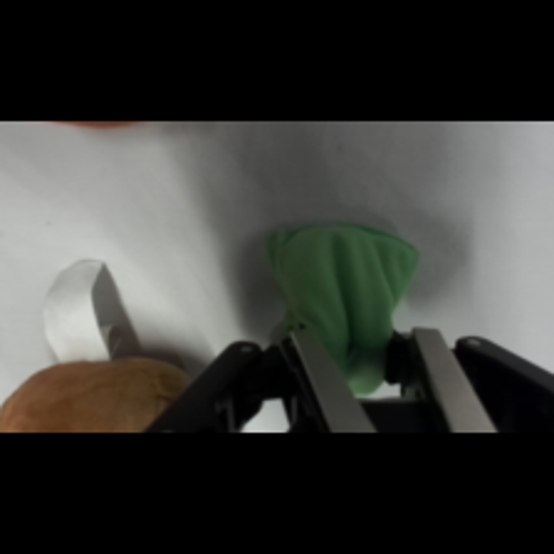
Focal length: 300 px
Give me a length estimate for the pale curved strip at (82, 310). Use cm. around 5 centimetres
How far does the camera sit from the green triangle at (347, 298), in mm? around 128 millimetres
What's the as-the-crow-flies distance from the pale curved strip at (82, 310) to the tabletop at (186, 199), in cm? around 7 centimetres
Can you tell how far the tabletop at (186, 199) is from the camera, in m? around 0.15 metres
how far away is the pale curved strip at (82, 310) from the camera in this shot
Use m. around 0.14 metres
